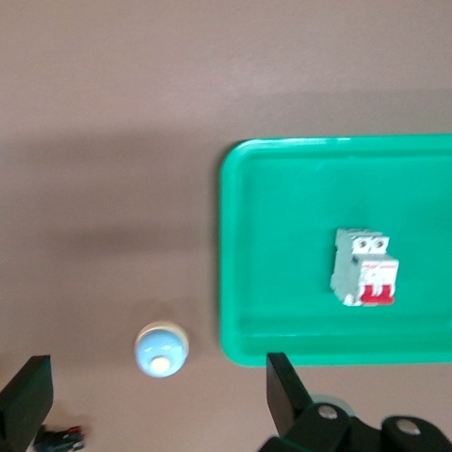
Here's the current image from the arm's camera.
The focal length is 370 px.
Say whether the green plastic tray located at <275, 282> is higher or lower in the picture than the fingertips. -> higher
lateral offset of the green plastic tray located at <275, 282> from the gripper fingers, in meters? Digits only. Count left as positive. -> -0.122
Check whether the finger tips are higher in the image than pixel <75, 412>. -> yes
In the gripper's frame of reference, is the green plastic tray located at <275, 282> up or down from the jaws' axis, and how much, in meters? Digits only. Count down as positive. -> 0.036
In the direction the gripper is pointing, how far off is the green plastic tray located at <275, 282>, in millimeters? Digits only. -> 262
